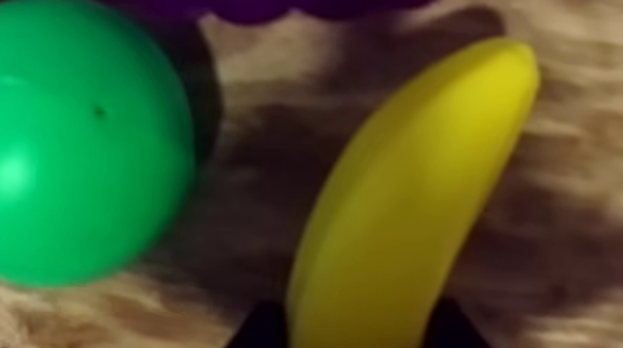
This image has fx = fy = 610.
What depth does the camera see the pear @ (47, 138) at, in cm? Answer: 9.6 centimeters.
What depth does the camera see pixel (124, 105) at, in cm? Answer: 10.3 centimeters.
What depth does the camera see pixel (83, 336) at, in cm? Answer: 17.3 centimeters.
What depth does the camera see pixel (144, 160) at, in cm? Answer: 10.7 centimeters.
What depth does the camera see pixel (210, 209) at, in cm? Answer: 15.5 centimeters.
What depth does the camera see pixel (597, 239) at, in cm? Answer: 13.9 centimeters.
